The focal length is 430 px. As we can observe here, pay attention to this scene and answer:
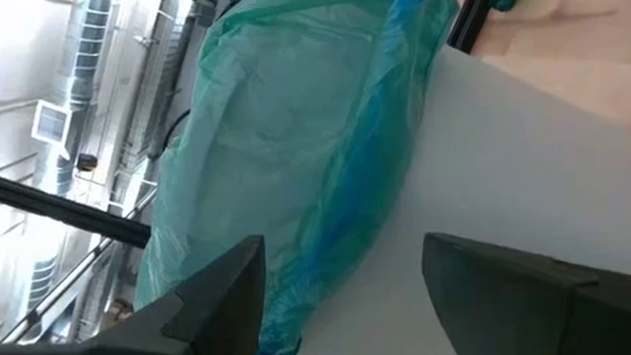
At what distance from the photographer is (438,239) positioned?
0.330 ft

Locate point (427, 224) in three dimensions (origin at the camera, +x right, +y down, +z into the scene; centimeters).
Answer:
(4.3, 1.8, 16.7)

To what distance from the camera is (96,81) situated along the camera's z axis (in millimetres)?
4242

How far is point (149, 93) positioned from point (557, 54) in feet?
17.006

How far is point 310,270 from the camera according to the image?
13.9 cm

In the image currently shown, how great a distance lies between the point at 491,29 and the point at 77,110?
4306 millimetres

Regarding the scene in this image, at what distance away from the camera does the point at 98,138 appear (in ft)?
15.677

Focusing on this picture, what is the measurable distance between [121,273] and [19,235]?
1.218 meters

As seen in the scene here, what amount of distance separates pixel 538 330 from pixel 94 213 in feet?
2.709

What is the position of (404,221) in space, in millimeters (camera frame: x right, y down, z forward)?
(34, 17, 165)

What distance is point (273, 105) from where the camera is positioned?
0.152 metres

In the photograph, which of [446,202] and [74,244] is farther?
[74,244]

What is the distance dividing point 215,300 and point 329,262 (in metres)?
0.074

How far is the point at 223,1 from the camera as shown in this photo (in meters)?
5.043

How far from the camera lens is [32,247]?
412.0 centimetres

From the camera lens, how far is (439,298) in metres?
0.098

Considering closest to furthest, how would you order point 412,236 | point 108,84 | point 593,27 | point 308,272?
point 308,272 → point 412,236 → point 593,27 → point 108,84

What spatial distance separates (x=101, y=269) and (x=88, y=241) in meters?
0.374

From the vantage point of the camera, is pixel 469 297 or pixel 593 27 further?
pixel 593 27

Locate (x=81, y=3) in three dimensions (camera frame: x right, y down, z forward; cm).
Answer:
(-212.1, -157.9, 379.3)

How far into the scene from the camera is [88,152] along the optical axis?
185.61 inches

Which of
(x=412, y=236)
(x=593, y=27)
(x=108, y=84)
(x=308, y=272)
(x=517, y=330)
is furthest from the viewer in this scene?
(x=108, y=84)
